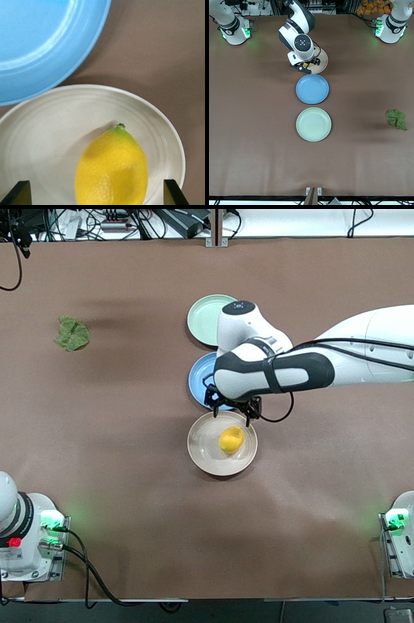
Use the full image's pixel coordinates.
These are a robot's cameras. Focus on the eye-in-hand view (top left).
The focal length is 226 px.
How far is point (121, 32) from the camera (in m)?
0.190
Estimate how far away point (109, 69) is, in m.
0.203
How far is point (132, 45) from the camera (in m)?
0.196
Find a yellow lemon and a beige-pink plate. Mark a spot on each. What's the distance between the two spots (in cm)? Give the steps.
Yellow lemon: at (112, 177), depth ≈ 18.7 cm
Beige-pink plate: at (0, 141), depth ≈ 20.5 cm
Gap across the image ≈ 10.6 cm
Depth gap = 20.5 - 18.7 = 1.8 cm
Total distance = √(gap across the image² + depth gap²) = √(10.6² + 1.8²) = 10.8 cm
